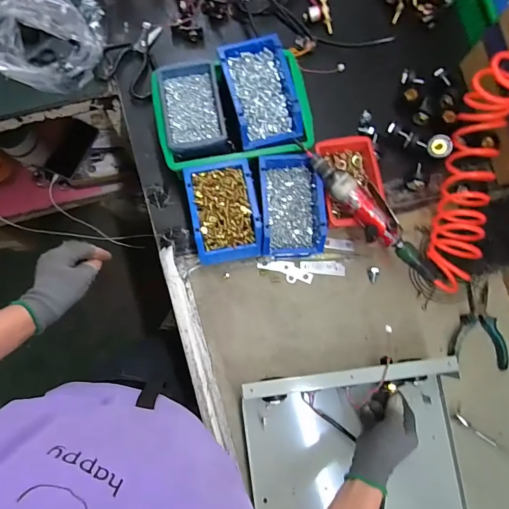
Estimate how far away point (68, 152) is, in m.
0.971
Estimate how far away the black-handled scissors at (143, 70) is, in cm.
66.8
